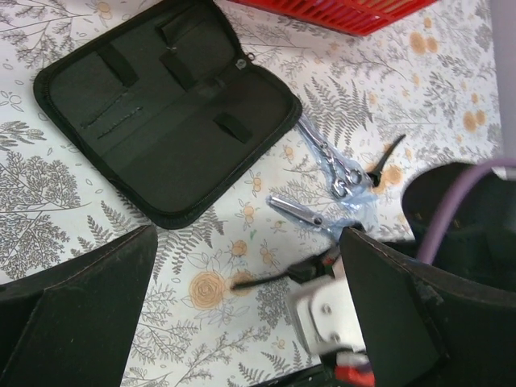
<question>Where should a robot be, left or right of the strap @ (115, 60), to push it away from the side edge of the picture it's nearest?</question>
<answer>Left.</answer>
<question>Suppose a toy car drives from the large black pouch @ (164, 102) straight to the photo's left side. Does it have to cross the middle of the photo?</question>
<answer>No.</answer>
